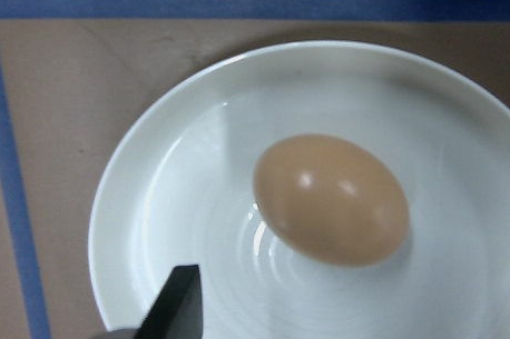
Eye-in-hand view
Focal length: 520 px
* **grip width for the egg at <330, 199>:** 6.3 centimeters
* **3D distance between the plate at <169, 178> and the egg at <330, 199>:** 6.3 centimeters
